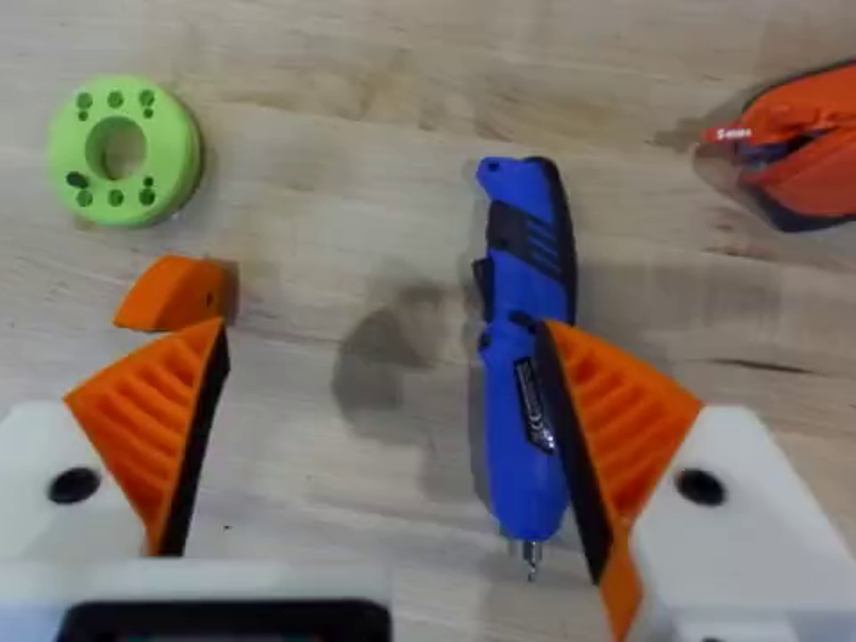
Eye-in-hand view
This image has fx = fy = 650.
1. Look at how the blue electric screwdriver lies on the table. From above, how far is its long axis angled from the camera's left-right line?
89°.
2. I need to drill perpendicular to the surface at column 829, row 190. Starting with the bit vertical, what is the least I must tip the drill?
70°.
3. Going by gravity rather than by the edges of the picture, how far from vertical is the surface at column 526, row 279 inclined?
81°.
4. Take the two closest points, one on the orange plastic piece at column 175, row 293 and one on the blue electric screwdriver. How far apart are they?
14 centimeters.
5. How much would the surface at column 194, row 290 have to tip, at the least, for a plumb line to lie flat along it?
5°.
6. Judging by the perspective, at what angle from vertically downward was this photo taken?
2°.
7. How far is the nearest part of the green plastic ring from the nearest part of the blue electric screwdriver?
16 centimeters.
